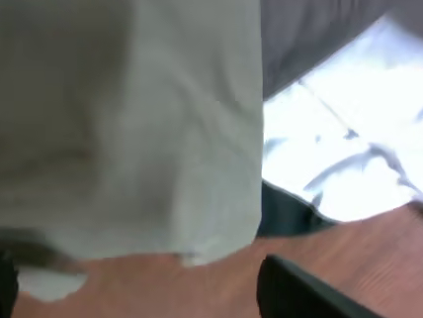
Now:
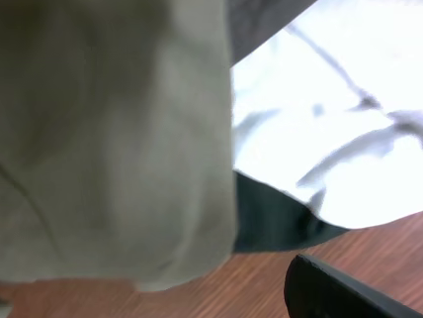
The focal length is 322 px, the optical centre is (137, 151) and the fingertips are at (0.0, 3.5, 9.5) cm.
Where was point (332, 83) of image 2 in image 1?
[328, 120]
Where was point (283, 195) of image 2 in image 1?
[294, 196]
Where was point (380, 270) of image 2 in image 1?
[363, 252]
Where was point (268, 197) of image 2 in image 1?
[282, 198]
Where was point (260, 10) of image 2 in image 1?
[279, 70]
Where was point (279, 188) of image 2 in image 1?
[291, 192]
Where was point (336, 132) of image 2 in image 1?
[331, 153]
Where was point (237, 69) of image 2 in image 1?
[264, 108]
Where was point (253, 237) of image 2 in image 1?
[271, 226]
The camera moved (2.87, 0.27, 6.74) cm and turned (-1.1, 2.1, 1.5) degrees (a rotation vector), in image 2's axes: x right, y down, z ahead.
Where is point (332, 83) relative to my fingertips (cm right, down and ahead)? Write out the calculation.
Same point in image 1: (328, 120)
Lens distortion: small
Without the rotation = (328, 120) rotated by (1.1, -2.1, -1.5) degrees = (312, 110)
Parallax in y = 110 - 83 = 27 px
Pixels from centre = 110 - 151 = -41 px
Depth = (focal length * move down - pixels from centre * move ahead) / parallax = (322 * 0.27 - (-41) * 6.74) / 27 = (86.94 - (-276.34)) / 27 = 363.28 / 27 = 13.5 cm
Right of the camera = (x - centre x) * depth / focal length = (332 - 137) * 13.5 / 322 = 8.2 cm
Down from the camera = (y - centre y) * depth / focal length = (83 - 151) * 13.5 / 322 = -2.9 cm
Offset = (right, down, depth) - fingertips = (8.2, -2.9, 13.5) - (0.0, 3.5, 9.5) = (8.2, -6.4, 4.0) cm
Between the fingers? no
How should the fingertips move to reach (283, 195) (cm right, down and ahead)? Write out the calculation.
Same point in image 1: (294, 196)
Lens distortion: small, but the point shifts too little to triangulate reliably
Depth by eye ~ 15.8 cm
Right of the camera = (x - centre x) * depth / focal length = (283 - 137) * 15.8 / 322 = 7.2 cm
Down from the camera = (y - centre y) * depth / focal length = (195 - 151) * 15.8 / 322 = 2.2 cm
Offset = (right, down, depth) - fingertips = (7.2, 2.2, 15.8) - (0.0, 3.5, 9.5) = (7.2, -1.3, 6.3) cm
Between the fingers? no
